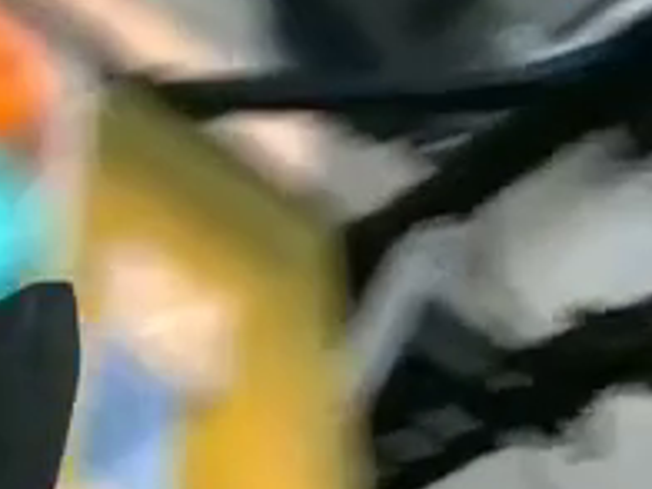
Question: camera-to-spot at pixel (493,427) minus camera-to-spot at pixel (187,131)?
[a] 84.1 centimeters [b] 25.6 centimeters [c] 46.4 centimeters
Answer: b

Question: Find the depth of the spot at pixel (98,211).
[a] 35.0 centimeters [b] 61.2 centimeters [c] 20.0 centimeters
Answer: b

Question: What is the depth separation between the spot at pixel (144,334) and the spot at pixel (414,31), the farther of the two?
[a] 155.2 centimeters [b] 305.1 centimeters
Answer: a

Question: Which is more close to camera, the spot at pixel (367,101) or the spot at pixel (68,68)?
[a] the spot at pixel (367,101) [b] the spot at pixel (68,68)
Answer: b

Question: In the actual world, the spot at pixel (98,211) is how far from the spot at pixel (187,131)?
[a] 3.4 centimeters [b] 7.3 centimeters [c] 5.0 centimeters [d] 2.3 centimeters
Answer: b

